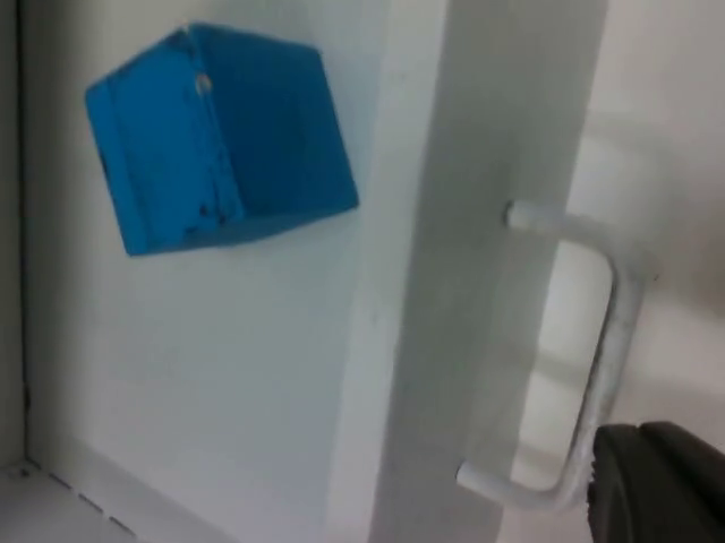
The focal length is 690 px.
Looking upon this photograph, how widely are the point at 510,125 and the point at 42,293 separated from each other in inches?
9.99

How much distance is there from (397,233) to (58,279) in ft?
0.78

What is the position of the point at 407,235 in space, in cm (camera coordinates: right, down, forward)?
(0.7, -0.9, 12.4)

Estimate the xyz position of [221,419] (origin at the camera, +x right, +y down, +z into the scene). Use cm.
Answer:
(-5.6, 5.2, 27.0)

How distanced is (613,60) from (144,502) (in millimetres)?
258

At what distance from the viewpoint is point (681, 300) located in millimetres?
159

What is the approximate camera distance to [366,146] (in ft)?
0.69

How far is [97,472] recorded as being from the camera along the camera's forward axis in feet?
1.05

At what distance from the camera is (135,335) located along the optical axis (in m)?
0.29

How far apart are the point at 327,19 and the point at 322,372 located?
11.2 cm

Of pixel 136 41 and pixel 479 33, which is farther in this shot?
pixel 136 41

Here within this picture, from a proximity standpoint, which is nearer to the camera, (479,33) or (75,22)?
(479,33)

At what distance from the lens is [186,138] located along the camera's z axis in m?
0.18

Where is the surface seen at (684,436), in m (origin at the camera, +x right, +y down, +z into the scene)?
(0.051, 0.024, 0.111)

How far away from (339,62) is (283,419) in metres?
0.12

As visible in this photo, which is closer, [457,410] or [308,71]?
[457,410]

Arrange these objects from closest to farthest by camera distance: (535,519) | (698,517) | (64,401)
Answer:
1. (698,517)
2. (535,519)
3. (64,401)

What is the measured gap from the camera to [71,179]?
298 mm

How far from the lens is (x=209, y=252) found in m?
0.26

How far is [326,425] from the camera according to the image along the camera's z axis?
0.23 metres

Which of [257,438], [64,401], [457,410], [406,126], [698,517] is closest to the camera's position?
[698,517]

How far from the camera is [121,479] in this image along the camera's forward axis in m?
0.31
